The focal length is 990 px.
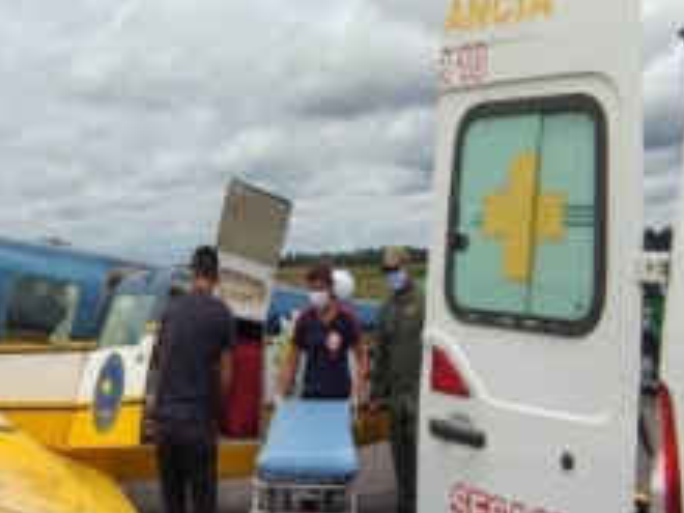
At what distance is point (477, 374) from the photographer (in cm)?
299

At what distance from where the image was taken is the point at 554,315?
281cm

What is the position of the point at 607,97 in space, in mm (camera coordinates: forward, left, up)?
(2790, -703, 420)

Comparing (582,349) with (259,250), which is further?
(259,250)

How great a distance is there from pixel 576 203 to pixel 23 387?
4.42 m

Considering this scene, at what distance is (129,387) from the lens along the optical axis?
622cm

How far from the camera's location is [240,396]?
727cm

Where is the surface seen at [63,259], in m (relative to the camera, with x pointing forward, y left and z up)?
(6.63, 1.92, -0.02)

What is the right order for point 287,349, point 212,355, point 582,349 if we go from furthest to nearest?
point 287,349 > point 212,355 > point 582,349

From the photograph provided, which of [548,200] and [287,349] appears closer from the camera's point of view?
[548,200]

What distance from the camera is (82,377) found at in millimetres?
6262

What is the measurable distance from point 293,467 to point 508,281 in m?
2.10

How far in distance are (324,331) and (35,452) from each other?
2.91 metres

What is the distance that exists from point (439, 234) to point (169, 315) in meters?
2.64

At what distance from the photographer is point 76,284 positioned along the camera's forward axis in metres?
6.49

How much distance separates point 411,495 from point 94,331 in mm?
2558

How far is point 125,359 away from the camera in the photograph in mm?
6291

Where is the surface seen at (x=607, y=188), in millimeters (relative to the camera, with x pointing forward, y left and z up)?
(2764, -702, 177)

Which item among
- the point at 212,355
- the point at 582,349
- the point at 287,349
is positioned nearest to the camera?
the point at 582,349

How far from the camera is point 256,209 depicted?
7.66m

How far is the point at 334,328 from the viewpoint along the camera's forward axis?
743 cm

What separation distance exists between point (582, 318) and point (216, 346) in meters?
3.02
